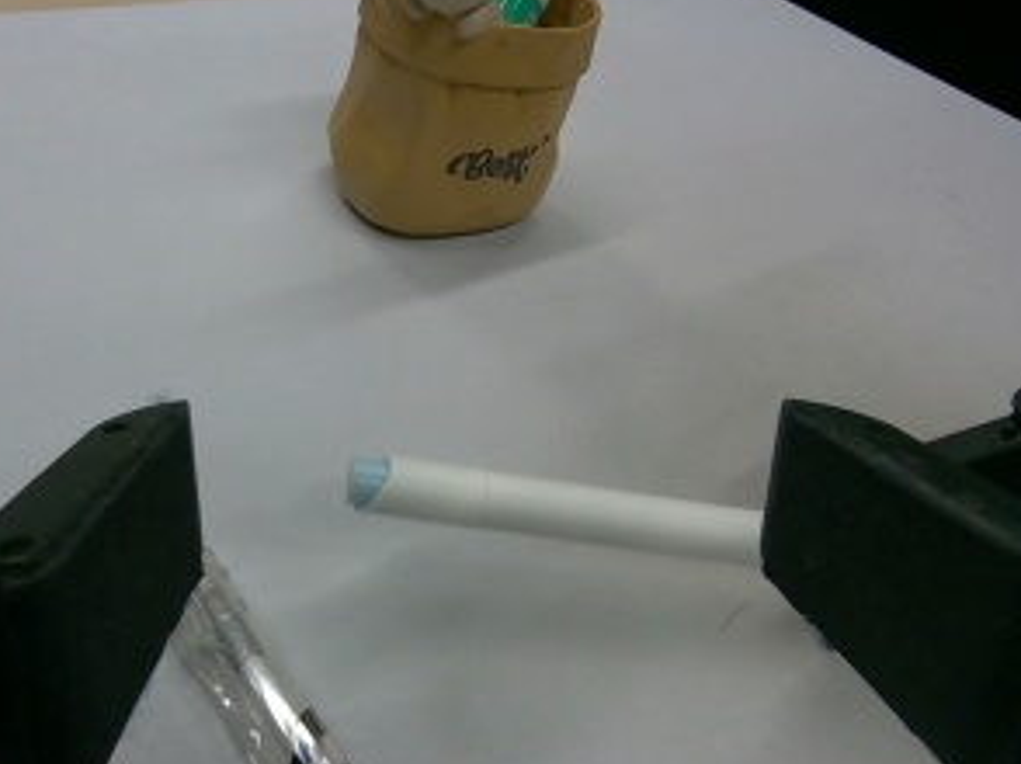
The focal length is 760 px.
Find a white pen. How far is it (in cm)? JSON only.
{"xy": [293, 751], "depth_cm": 14.3}
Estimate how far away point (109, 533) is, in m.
0.074
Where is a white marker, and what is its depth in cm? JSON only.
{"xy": [411, 487], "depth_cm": 16.1}
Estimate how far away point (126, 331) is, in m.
0.217
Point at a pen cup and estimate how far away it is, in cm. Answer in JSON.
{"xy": [453, 105], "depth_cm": 23.4}
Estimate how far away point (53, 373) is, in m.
0.201
